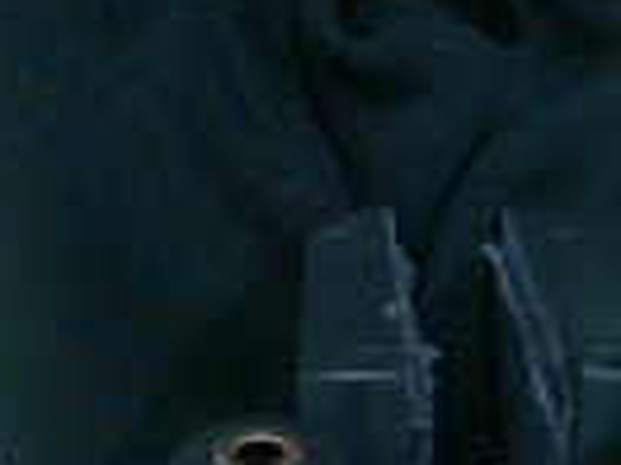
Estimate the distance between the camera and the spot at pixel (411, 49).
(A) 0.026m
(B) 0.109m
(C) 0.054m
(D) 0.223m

(B) 0.109m

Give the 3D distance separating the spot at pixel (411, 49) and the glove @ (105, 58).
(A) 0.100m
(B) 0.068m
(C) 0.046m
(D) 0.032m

(D) 0.032m

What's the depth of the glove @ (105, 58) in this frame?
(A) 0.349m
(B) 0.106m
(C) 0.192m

(B) 0.106m

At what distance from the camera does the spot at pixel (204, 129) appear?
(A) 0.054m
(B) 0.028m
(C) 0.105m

(C) 0.105m

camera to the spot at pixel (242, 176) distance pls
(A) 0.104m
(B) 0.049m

(A) 0.104m

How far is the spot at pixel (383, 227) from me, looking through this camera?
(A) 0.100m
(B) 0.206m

(A) 0.100m

